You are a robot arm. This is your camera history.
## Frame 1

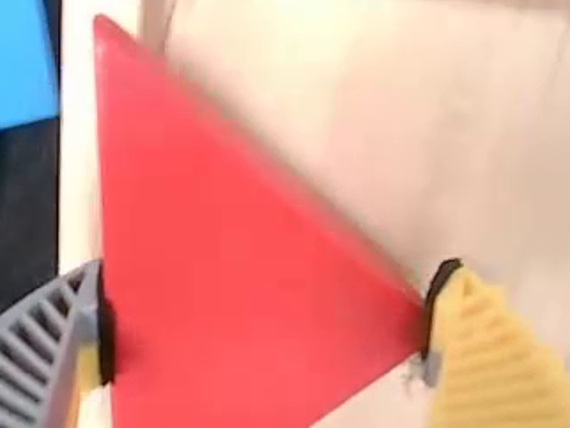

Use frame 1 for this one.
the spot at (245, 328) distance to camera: 11.4 centimeters
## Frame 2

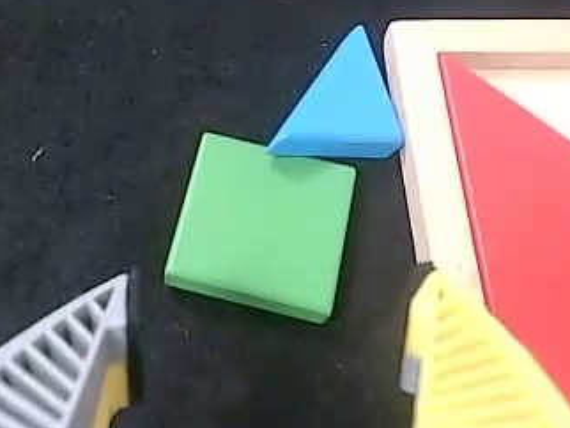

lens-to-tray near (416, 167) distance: 18.3 centimeters
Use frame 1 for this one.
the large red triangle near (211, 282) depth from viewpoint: 11.0 centimeters
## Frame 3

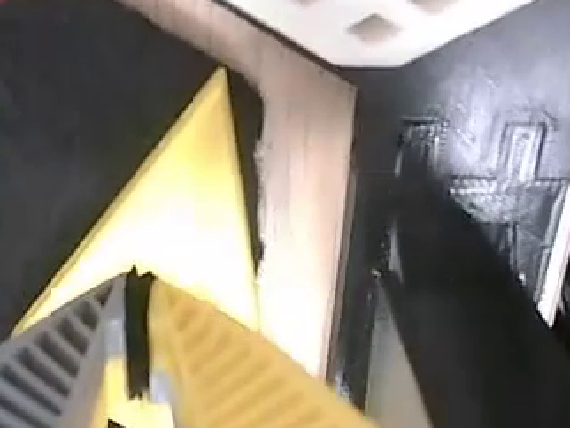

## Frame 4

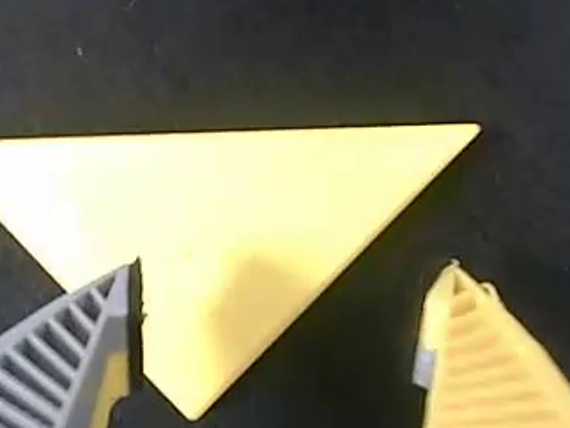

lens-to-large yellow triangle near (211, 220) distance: 14.2 centimeters
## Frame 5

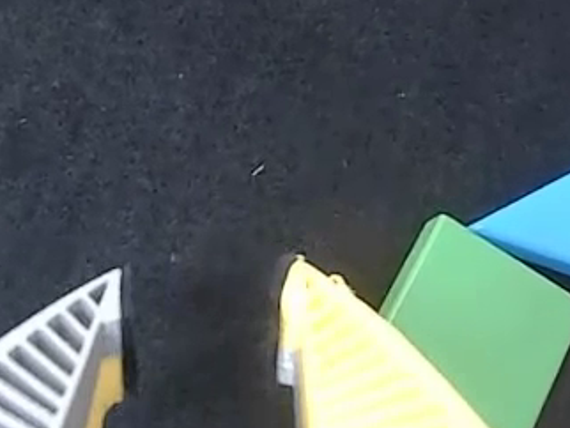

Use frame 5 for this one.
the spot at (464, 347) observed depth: 16.6 centimeters
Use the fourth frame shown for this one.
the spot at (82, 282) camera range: 14.2 centimeters
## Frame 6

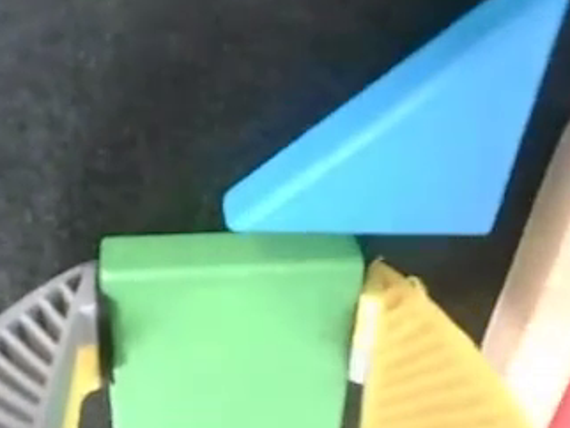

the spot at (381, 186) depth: 10.9 centimeters
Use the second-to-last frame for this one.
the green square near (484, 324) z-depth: 16.8 centimeters
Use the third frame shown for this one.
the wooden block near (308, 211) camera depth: 14.4 centimeters
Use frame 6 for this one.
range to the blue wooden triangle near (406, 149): 10.6 centimeters
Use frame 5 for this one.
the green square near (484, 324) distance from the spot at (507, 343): 0.6 centimeters
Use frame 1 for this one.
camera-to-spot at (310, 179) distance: 12.0 centimeters
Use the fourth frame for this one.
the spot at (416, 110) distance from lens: 14.7 centimeters
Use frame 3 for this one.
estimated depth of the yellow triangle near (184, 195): 13.6 centimeters
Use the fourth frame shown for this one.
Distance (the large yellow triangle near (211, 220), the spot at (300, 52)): 3.5 centimeters
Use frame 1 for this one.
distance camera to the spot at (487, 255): 13.0 centimeters
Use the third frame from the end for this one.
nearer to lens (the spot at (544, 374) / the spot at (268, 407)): the spot at (544, 374)
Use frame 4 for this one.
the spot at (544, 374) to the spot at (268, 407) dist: 5.1 centimeters
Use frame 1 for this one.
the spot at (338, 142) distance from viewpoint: 11.7 centimeters
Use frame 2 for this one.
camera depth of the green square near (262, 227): 16.9 centimeters
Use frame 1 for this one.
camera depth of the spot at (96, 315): 10.7 centimeters
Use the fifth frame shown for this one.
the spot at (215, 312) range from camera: 16.5 centimeters
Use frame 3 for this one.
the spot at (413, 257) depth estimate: 14.4 centimeters
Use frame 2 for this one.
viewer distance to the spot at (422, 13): 20.9 centimeters
